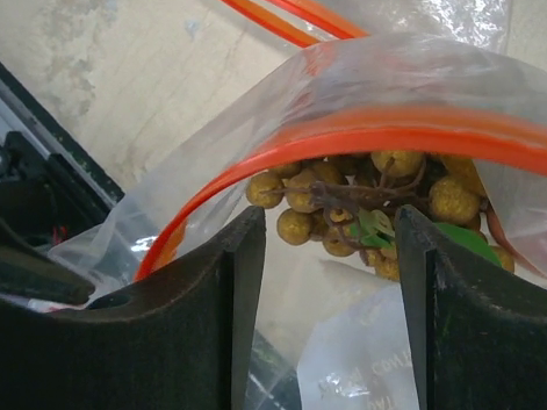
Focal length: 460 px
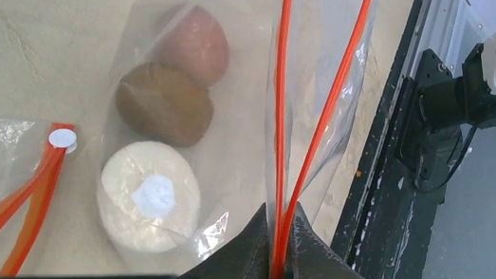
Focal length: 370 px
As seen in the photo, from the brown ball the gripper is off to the right.
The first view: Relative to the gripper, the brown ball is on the right.
